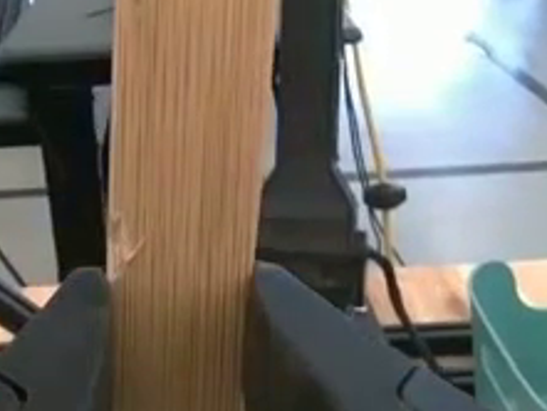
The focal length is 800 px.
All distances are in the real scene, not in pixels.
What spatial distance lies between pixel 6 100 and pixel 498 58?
10.819 feet

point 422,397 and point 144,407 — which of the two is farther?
point 144,407

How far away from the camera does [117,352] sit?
3.89 inches

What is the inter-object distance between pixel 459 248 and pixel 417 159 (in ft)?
2.025

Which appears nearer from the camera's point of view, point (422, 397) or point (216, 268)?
point (422, 397)

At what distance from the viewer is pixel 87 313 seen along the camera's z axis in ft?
0.286

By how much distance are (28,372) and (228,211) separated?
35mm

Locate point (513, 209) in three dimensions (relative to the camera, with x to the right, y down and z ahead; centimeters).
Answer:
(72.8, 0.7, 271.1)

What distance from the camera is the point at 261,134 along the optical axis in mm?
97

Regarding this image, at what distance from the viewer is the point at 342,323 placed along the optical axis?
0.297 ft

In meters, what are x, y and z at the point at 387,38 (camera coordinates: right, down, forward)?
(0.564, -0.866, 4.299)

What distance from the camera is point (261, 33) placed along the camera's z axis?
0.309 feet

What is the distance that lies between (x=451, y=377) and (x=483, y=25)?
4.092 meters

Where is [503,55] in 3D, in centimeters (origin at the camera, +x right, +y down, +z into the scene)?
(104.9, -70.9, 401.5)

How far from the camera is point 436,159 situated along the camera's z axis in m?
3.044

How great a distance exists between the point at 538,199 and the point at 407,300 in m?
2.163

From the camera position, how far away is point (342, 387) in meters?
0.076

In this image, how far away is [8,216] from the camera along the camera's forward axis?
255.6cm

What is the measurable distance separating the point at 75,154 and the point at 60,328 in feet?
3.280

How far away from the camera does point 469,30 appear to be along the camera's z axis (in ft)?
14.383
